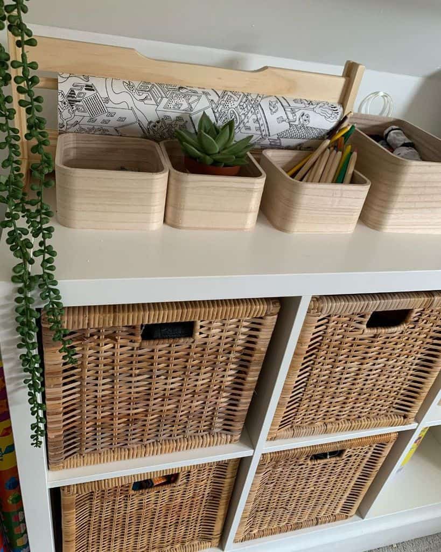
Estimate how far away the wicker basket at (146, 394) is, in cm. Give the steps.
Edge pixels: (43, 351), (267, 351)
Actual size parallel to the image plane ~ 37.0 cm
Size in the image = 267 - 43 = 224 px
Focal length ~ 470 px
Depth = focal length * actual size / size in the image = 470 * 37.0 / 224 = 77.6 cm
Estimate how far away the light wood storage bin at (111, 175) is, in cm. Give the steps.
Edge pixels: (55, 181), (167, 181)
Actual size parallel to the image plane ~ 17.1 cm
Size in the image = 167 - 55 = 112 px
Depth = focal length * actual size / size in the image = 470 * 17.1 / 112 = 71.8 cm
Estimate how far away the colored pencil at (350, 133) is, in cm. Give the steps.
Edge pixels: (354, 124), (344, 140)
Actual size parallel to the image plane ~ 3.6 cm
Size in the image = sqrt((354 - 344)**2 + (140 - 124)**2) = 19 px
Depth = focal length * actual size / size in the image = 470 * 3.6 / 19 = 89.1 cm
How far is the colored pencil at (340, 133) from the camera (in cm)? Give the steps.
Edge pixels: (330, 141), (353, 126)
Actual size parallel to the image plane ~ 5.4 cm
Size in the image = sqrt((353 - 330)**2 + (141 - 126)**2) = 27 px
Depth = focal length * actual size / size in the image = 470 * 5.4 / 27 = 94.0 cm
